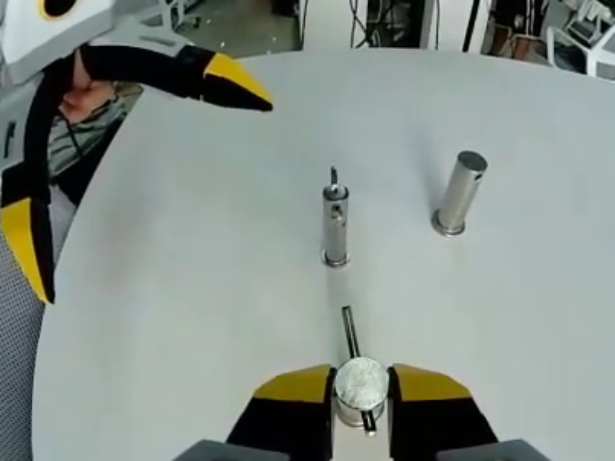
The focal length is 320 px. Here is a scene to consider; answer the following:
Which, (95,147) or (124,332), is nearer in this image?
(124,332)

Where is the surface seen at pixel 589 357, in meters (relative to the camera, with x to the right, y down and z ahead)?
(0.191, 0.092, 0.146)

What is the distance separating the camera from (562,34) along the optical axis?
3.916ft

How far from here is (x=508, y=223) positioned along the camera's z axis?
0.728ft

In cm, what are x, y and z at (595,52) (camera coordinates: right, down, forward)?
(154.2, -98.9, 102.1)

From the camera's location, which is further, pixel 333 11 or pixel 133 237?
pixel 333 11

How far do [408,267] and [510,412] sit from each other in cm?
11.8

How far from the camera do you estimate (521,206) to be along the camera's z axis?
232 millimetres

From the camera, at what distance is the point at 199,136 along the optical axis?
0.313 meters

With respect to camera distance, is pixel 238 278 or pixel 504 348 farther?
pixel 238 278

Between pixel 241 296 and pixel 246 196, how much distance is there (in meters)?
0.088

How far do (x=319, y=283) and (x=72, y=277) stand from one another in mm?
209

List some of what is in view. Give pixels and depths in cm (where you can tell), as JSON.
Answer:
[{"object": "cotter pin", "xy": [350, 327]}, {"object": "bare pin", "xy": [460, 193], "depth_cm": 19.0}]

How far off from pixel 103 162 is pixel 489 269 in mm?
389

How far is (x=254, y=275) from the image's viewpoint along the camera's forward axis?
8.34 inches

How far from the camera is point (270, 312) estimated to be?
195mm

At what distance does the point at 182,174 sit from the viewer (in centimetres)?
27.9

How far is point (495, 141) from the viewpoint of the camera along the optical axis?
0.936 ft
